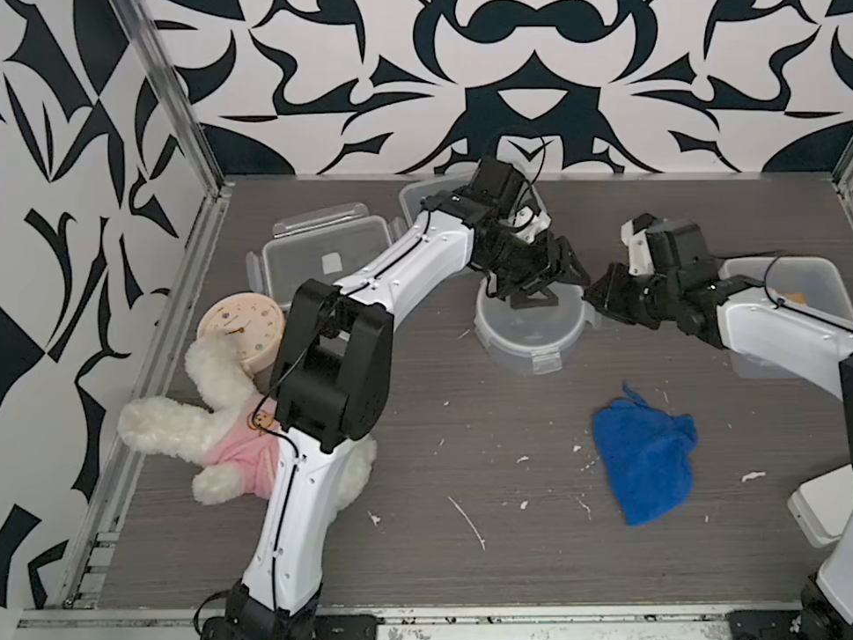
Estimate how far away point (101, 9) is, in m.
0.960
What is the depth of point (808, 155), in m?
1.237
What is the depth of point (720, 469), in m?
0.877
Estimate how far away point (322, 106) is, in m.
1.147
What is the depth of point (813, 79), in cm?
111.3
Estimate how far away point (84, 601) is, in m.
0.805
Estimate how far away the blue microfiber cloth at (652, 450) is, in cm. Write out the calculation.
Endpoints: (632, 392), (671, 509)
Real size ≈ 16.3 cm
Size in pixels = √((671 − 632)² + (509 − 392)²) = 123 px
Focal length ≈ 670 px
Depth = focal length × real size / size in pixels = 670 × 16.3 / 123 = 88.8 cm
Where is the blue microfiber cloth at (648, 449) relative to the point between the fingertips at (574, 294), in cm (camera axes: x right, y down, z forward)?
8.6, 19.3, -8.2
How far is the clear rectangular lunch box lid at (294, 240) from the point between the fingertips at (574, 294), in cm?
49.8
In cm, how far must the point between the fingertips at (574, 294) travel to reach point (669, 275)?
20.7
